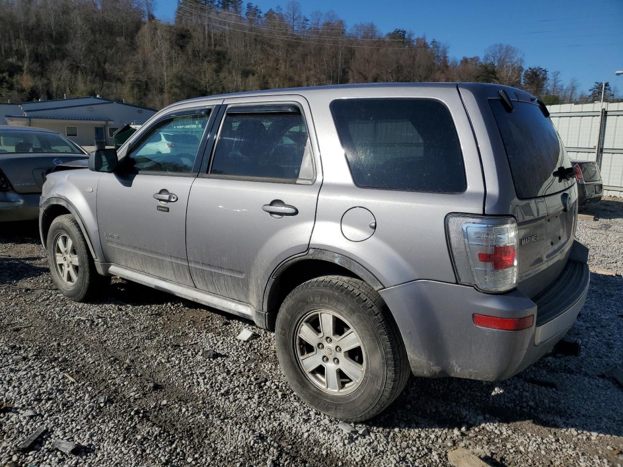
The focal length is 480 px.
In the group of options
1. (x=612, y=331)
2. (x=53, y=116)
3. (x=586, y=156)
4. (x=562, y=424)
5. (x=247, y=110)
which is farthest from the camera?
(x=53, y=116)

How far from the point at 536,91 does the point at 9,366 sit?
178 feet

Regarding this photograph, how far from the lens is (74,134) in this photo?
159ft

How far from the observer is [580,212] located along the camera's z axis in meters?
11.3

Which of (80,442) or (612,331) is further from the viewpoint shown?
(612,331)

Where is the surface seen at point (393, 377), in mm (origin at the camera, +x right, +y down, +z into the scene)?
(453, 789, 2662)

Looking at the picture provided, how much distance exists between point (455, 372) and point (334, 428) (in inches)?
32.1

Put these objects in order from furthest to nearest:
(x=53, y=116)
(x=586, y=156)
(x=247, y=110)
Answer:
(x=53, y=116) → (x=586, y=156) → (x=247, y=110)

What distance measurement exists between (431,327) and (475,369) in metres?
0.31

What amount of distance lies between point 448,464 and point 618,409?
4.38 ft

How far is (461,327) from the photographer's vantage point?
2463 mm

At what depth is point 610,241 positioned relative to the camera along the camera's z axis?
814cm

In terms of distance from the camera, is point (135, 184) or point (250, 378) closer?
point (250, 378)

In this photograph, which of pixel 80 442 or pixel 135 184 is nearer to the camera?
pixel 80 442

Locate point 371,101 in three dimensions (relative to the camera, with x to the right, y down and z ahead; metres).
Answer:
(0.36, -0.79, 2.90)

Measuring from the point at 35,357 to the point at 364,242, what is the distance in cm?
273

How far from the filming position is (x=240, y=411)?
3027 mm

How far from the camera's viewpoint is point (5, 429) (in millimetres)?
2793

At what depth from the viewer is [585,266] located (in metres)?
3.49

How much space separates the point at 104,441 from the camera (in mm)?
2709

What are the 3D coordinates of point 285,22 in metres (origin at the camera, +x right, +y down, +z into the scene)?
(-3.87, -31.92, 73.38)

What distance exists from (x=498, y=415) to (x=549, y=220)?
4.10 feet

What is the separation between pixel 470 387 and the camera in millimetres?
3371
